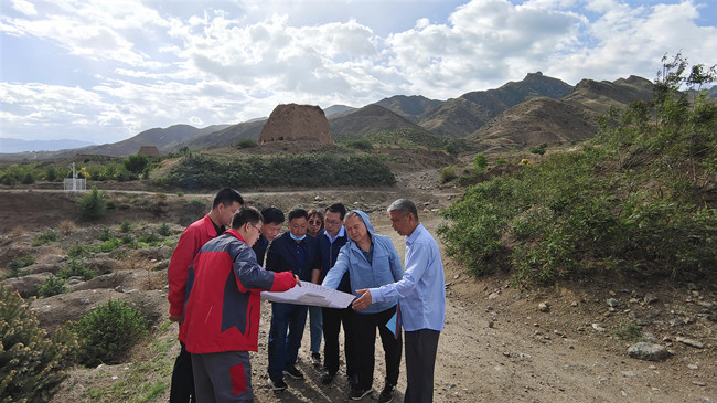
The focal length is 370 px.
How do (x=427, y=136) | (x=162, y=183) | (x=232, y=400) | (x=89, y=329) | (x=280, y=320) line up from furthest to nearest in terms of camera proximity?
(x=427, y=136)
(x=162, y=183)
(x=89, y=329)
(x=280, y=320)
(x=232, y=400)

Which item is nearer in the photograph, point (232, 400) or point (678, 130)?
point (232, 400)

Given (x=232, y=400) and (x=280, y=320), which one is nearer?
(x=232, y=400)

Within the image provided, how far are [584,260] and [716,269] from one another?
1557 mm

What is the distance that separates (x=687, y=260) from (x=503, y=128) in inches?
2457

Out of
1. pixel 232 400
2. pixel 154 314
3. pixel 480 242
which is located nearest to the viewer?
pixel 232 400

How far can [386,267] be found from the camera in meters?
3.08

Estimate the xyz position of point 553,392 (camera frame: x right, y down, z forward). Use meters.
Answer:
(1.94, 1.90, 3.65)

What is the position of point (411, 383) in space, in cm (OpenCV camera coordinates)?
(40, 135, 272)

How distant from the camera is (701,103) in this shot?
6.24 meters

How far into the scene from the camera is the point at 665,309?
187 inches

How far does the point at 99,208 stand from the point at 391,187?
54.4 ft

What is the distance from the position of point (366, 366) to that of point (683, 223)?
471 centimetres

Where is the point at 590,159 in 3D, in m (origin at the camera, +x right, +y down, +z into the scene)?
(4.57, -0.82, 7.22)

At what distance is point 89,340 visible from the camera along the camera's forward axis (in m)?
4.36

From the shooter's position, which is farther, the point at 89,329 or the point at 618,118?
the point at 618,118

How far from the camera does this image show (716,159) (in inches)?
203

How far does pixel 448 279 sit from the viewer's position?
7.58 metres

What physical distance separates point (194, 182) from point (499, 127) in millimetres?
55992

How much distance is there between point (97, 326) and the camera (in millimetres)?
4527

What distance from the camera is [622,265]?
17.4 feet

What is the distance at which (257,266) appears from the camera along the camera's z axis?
2246 mm

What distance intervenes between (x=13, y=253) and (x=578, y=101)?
8286 centimetres
